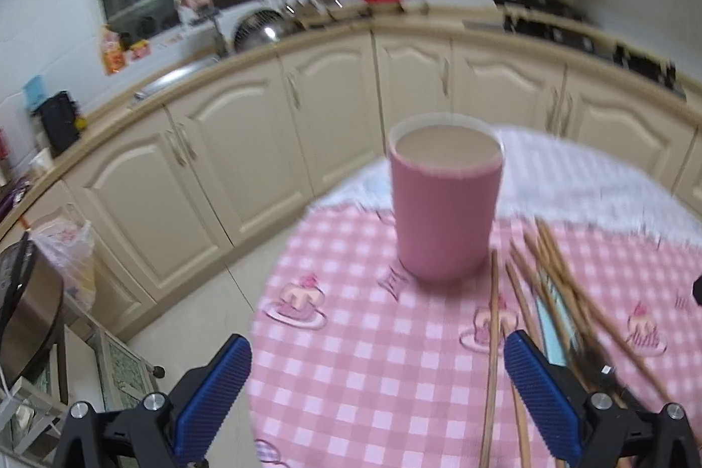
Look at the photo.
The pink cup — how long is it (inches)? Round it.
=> 5 inches
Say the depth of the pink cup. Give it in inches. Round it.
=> 8 inches
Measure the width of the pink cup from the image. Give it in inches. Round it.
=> 3 inches
